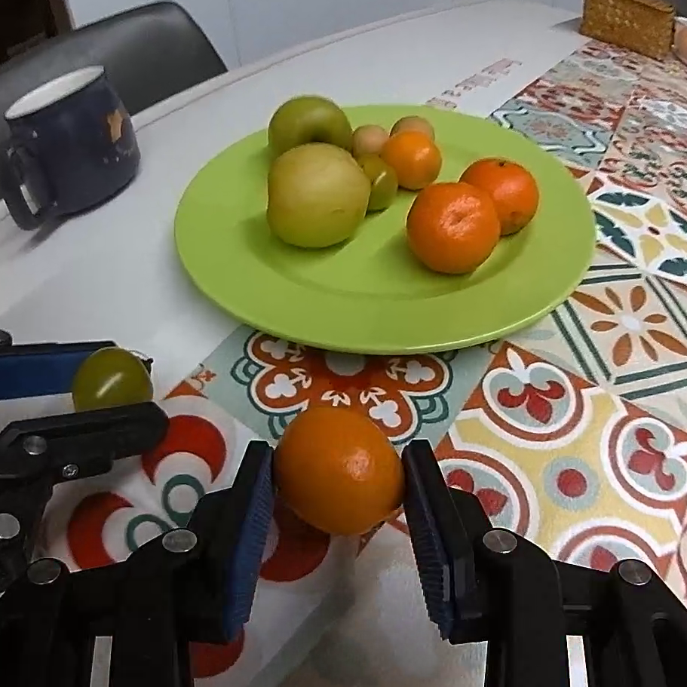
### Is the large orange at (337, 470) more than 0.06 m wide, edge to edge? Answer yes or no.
no

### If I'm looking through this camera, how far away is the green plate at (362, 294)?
roughly 0.200 m

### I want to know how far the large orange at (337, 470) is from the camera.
roughly 0.103 m

